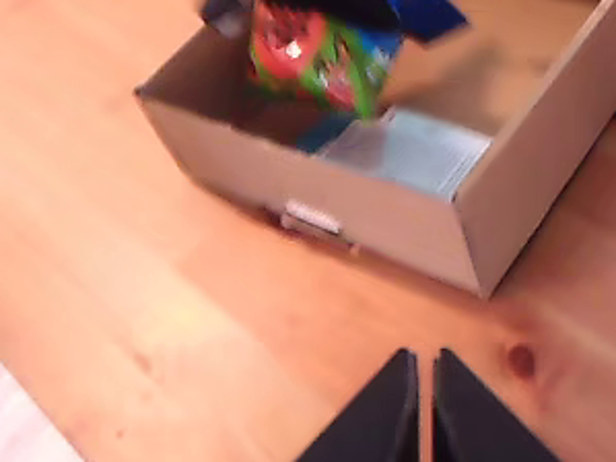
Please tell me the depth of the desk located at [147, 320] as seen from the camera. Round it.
46 centimetres
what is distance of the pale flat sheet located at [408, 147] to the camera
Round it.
48 centimetres
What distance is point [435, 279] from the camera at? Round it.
42 centimetres
